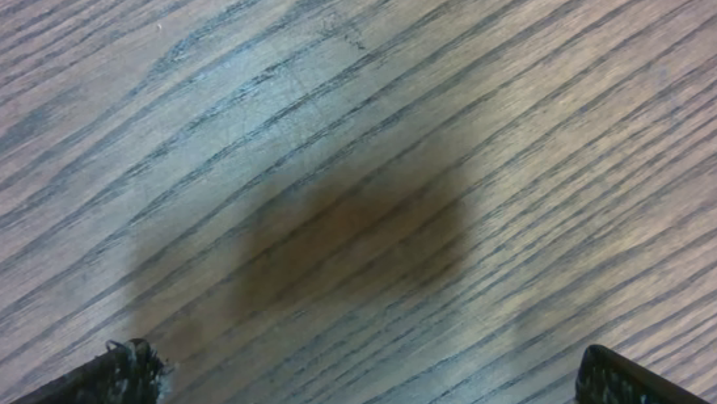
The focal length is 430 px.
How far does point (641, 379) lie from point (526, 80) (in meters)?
0.091

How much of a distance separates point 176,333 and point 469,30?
12.7 centimetres

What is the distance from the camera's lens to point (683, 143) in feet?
0.448

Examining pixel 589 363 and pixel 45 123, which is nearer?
pixel 589 363

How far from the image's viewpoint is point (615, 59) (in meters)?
0.133

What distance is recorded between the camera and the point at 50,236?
12.3 cm

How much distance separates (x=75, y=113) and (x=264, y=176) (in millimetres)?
55

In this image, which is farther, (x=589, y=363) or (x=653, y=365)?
(x=653, y=365)

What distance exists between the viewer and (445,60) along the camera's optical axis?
12.9cm

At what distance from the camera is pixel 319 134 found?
12.7 cm

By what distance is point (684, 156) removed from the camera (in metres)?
0.137

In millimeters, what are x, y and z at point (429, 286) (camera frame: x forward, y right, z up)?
(132, 22, -26)

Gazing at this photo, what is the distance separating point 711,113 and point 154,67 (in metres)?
0.177

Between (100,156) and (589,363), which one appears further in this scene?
(100,156)

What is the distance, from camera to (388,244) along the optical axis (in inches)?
5.13

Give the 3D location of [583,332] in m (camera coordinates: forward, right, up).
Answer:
(0.137, 0.075, -0.043)

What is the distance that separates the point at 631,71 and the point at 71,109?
0.558 ft

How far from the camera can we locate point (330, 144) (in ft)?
0.419

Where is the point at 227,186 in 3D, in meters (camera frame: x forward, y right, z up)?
(0.126, -0.038, 0.004)

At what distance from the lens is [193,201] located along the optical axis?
125mm

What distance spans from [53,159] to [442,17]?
12.0cm
